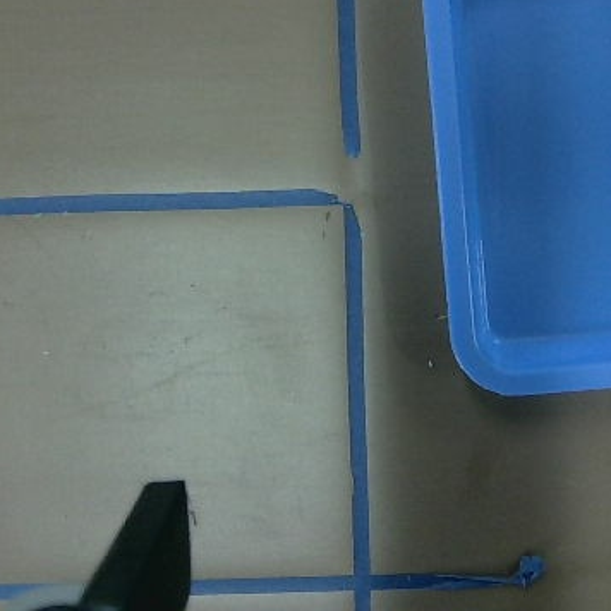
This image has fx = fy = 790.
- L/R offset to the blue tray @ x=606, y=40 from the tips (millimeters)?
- Probably 123 millimeters to the right.
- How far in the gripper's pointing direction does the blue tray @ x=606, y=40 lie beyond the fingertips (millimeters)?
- 314 millimeters.
